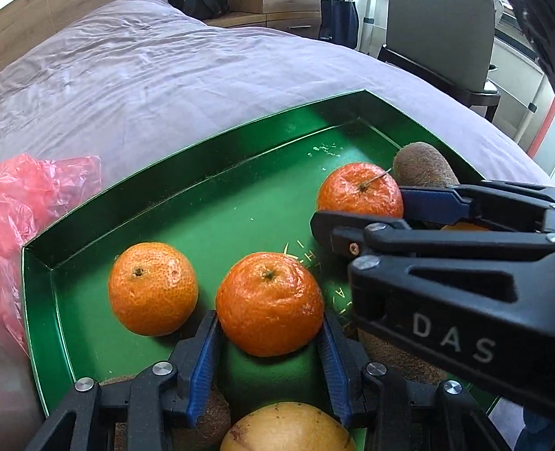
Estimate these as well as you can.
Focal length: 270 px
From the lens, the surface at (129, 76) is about 13.0 inches away.
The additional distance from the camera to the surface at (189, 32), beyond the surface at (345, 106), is 10.8 inches.
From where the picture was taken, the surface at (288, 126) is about 7.7 inches away.
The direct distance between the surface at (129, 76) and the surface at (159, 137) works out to 9.5 inches.
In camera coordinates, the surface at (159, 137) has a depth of 8.2 inches.
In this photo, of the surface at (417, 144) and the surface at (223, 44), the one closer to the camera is the surface at (417, 144).
